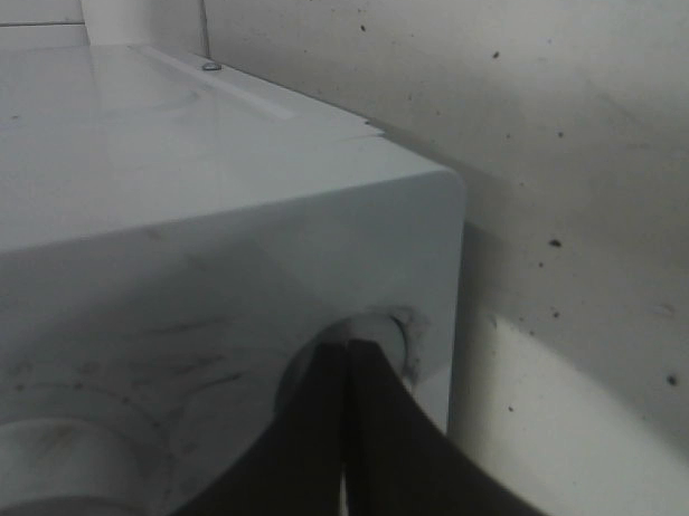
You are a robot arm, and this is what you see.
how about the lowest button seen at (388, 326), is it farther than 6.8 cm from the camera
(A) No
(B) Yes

B

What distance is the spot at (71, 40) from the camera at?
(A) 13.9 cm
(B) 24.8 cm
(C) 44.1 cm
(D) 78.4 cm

D

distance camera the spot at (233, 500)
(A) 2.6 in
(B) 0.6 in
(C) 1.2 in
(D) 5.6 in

A

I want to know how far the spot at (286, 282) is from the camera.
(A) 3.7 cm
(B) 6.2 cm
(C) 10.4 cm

C

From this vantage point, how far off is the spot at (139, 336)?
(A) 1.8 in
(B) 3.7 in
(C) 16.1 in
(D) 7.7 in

B

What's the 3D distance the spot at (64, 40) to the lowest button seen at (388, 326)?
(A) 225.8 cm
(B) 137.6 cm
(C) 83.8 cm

C

